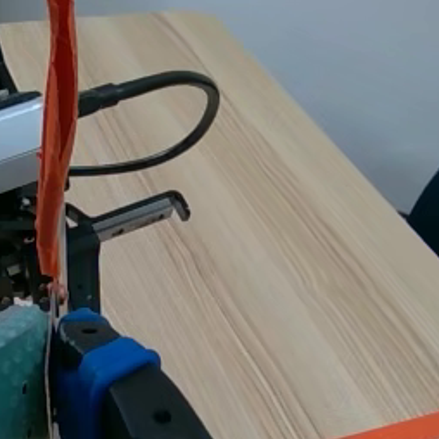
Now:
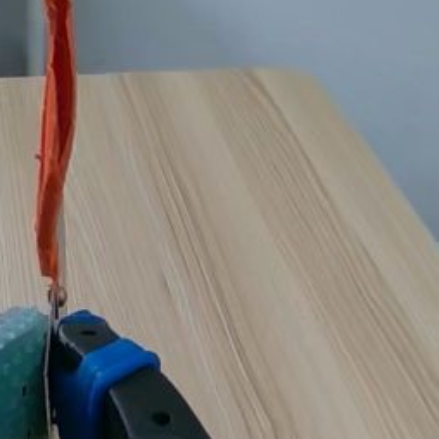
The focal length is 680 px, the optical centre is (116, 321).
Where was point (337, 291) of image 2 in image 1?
[241, 167]
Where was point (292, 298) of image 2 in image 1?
[205, 174]
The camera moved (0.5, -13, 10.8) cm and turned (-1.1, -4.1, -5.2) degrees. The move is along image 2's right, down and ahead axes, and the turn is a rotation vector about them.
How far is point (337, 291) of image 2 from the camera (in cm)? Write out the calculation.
Match in image 1: (241, 167)
Lens distortion: small
Without the rotation = (241, 167) rotated by (1.1, 4.1, 5.2) degrees = (307, 165)
Parallax in y = 165 - 291 = -126 px
Pixels from centre = 165 - 321 = -156 px
Depth = (focal length * move down - pixels from centre * move ahead) / parallax = (680 * (-13) - (-156) * 10.8) / (-126) = (-8840 - (-1684.8)) / (-126) = -7155.2 / (-126) = 56.8 cm
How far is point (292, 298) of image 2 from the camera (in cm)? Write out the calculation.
Match in image 1: (205, 174)
Lens distortion: small
Without the rotation = (205, 174) rotated by (1.1, 4.1, 5.2) degrees = (269, 169)
Parallax in y = 169 - 298 = -129 px
Pixels from centre = 169 - 321 = -152 px
Depth = (focal length * move down - pixels from centre * move ahead) / parallax = (680 * (-13) - (-152) * 10.8) / (-129) = (-8840 - (-1641.6)) / (-129) = -7198.4 / (-129) = 55.8 cm
